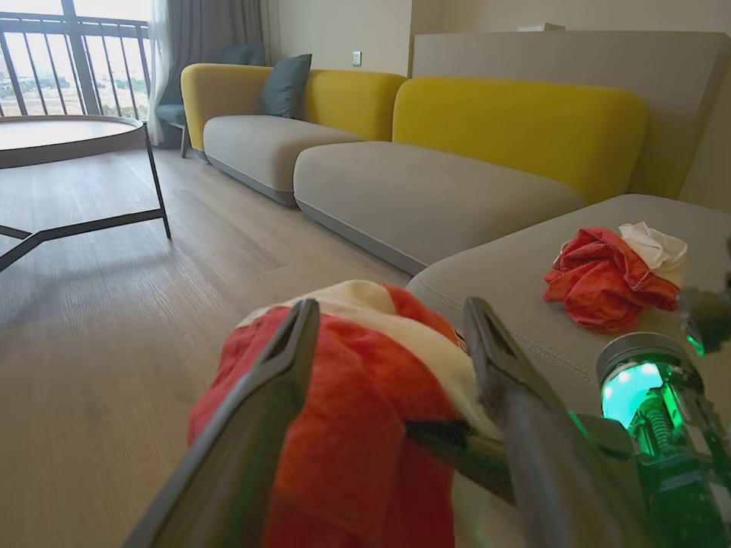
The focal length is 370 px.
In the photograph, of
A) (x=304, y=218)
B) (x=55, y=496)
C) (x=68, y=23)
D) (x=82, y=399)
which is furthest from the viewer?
(x=68, y=23)

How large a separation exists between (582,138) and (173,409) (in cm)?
137.3

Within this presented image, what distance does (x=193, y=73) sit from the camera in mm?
2342

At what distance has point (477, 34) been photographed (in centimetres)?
163.9

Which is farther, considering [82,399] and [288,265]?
[288,265]

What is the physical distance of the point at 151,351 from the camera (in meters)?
0.985

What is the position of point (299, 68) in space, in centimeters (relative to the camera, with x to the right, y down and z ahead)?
(-40.8, -127.9, 230.6)

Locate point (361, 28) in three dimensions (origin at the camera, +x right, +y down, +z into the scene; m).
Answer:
(-0.029, -1.519, 2.248)

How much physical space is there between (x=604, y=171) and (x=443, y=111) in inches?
29.28

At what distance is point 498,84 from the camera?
1369 millimetres

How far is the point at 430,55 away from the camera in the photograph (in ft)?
6.228

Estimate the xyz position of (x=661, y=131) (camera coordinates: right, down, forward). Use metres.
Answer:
(1.022, -0.496, 1.162)

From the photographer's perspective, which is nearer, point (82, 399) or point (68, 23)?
point (82, 399)

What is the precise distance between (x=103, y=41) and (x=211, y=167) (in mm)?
1291

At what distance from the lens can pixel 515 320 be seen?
0.521 m

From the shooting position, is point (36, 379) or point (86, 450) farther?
point (36, 379)

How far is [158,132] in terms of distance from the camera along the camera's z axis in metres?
2.952

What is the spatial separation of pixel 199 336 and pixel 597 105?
1.372 meters

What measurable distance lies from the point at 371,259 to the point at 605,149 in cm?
89.4

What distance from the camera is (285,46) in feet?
9.660

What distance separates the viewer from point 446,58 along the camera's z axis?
71.74 inches

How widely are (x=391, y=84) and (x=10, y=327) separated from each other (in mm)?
1753

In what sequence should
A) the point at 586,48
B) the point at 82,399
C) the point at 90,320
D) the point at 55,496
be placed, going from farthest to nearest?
the point at 586,48 → the point at 90,320 → the point at 82,399 → the point at 55,496
